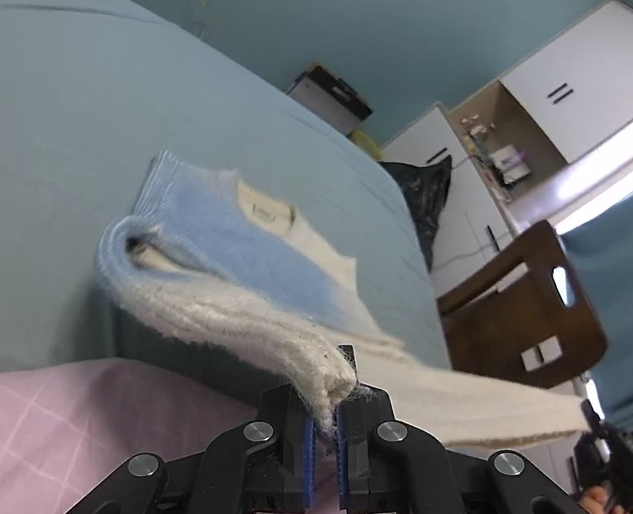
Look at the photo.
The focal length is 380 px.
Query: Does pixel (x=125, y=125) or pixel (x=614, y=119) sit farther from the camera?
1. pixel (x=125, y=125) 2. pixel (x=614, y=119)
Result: 2.
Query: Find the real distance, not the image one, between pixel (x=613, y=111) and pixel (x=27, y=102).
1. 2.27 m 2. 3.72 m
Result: 1.
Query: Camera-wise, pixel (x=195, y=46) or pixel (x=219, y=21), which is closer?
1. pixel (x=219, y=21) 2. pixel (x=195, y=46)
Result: 2.
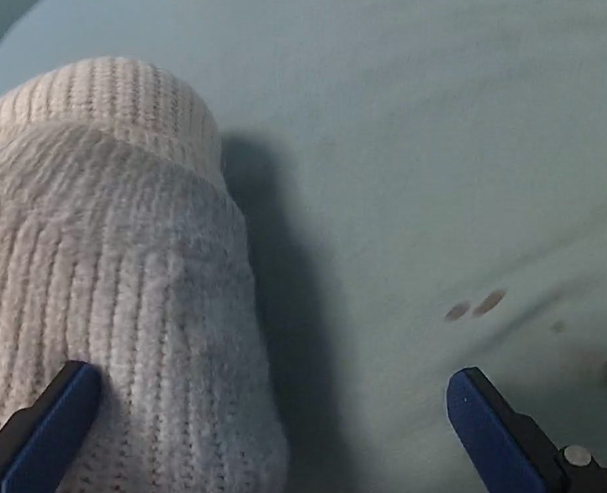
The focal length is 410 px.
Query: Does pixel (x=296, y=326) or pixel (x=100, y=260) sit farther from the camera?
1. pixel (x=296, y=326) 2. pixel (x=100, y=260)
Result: 1.
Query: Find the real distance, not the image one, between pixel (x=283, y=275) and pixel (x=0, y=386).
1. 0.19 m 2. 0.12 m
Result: 2.
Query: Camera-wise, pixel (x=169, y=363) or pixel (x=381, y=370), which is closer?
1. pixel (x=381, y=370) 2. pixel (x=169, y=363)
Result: 2.
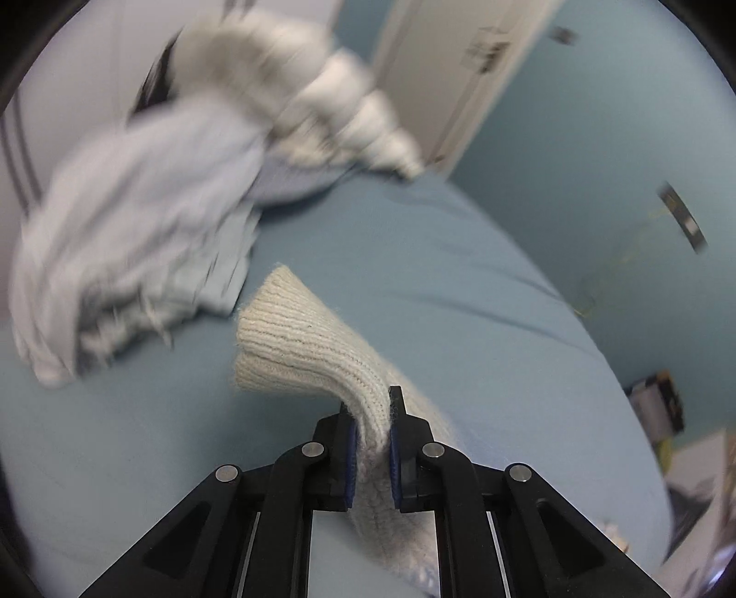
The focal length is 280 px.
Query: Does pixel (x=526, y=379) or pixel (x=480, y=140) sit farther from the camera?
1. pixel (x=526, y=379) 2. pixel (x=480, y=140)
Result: 2.
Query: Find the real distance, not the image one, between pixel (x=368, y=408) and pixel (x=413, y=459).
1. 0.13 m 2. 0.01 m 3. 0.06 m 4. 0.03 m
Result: 4.
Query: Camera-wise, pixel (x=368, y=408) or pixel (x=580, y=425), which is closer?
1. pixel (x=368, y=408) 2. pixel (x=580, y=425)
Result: 1.
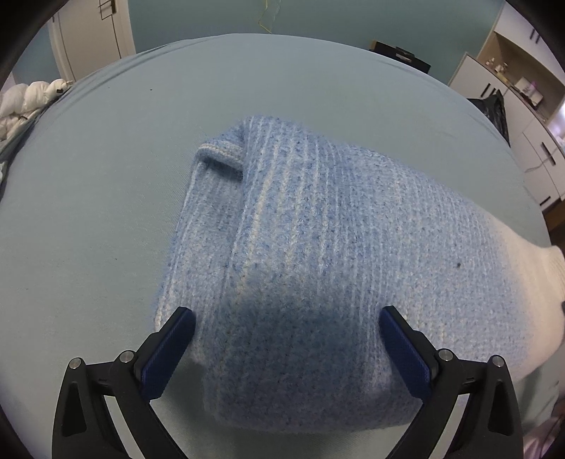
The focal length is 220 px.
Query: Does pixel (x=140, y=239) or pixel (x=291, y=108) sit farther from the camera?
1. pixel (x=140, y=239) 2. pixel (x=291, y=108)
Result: 2.
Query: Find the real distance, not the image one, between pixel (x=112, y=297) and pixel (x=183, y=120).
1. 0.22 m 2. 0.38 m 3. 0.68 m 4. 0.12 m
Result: 1.
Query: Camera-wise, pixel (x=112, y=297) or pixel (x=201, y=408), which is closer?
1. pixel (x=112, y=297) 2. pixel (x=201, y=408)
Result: 2.
